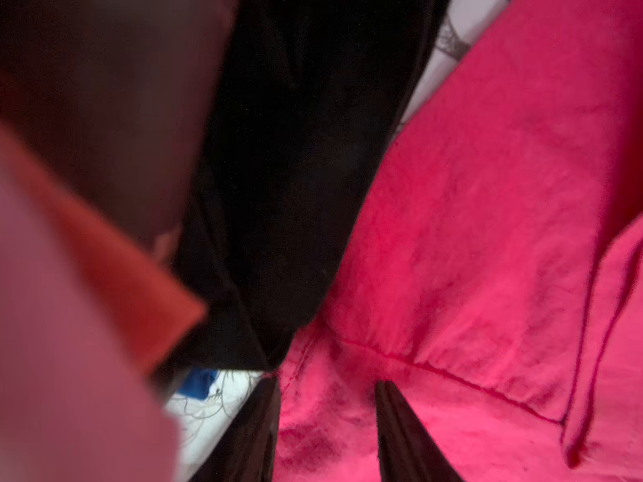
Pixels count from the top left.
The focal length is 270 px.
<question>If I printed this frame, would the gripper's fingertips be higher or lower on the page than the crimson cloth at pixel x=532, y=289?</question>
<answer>In the frame, the gripper's fingertips appear lower than the crimson cloth at pixel x=532, y=289.</answer>
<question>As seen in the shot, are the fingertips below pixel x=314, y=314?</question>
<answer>Yes.</answer>
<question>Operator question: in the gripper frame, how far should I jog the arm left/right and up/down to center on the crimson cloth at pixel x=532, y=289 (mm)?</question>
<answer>Shift 71 mm to the right and 30 mm up.</answer>
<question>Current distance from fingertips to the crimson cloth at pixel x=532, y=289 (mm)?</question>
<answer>That's about 79 mm.</answer>
